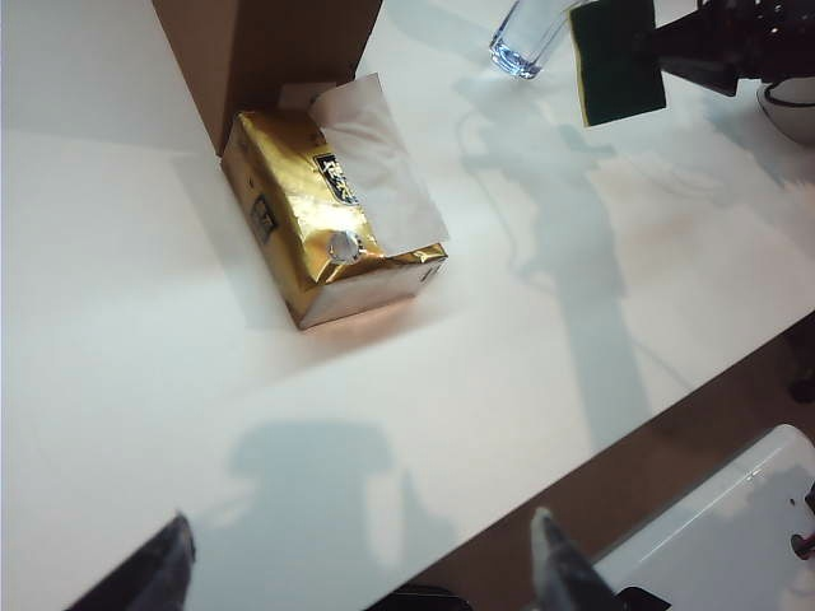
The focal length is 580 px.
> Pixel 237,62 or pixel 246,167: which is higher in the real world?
The one that's higher is pixel 237,62.
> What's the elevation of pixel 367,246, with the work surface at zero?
Relative to the work surface, the height of pixel 367,246 is 63 mm.
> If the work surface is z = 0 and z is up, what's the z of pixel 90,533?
Relative to the work surface, the height of pixel 90,533 is 0 mm.
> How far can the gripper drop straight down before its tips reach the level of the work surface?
The tool tip's height over the work surface is 246 mm.
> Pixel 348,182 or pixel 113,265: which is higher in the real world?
Of pixel 348,182 and pixel 113,265, pixel 348,182 is higher.
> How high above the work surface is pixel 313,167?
Pixel 313,167 is 63 mm above the work surface.
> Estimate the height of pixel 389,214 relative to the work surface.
Pixel 389,214 is 60 mm above the work surface.
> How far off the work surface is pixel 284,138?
Pixel 284,138 is 61 mm above the work surface.
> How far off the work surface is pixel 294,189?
Measured up from the work surface, pixel 294,189 is at 59 mm.
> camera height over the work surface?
The camera is 342 mm above the work surface.
